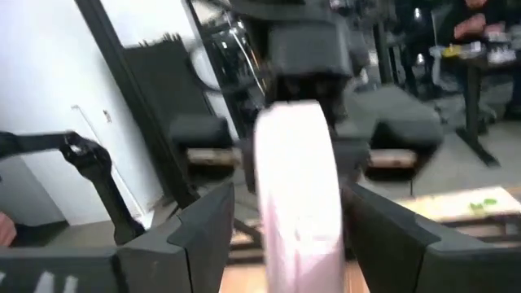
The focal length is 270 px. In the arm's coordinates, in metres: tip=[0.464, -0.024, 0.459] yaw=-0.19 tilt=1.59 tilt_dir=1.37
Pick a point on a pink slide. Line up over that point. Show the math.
Pink slide: pixel (295, 172)
Spot straight below the gripper: (291, 191)
Offset right in the image ~ 0.004 m
Offset up in the image ~ -0.015 m (as if seen from straight overhead; perspective puts the point's pixel above the landing spot)
Image right, in the arm's axes = (cos(yaw), sin(yaw)) = (cos(-0.19), sin(-0.19)) = (0.982, -0.189)
Image up, in the arm's axes = (-sin(yaw), cos(yaw)) = (0.189, 0.982)
Move = offset right * image right + offset up * image up = 0.004 * (0.982, -0.189) + (-0.015) * (0.189, 0.982) = (0.001, -0.015) m
Target = tip + move = (0.464, -0.024) + (0.001, -0.015) = (0.465, -0.039) m
Distance to move = sqrt(0.001**2 + (-0.015)**2) = 0.015 m
Lined up before the move (within 0.02 m)? 0.015 < 0.02, so yes
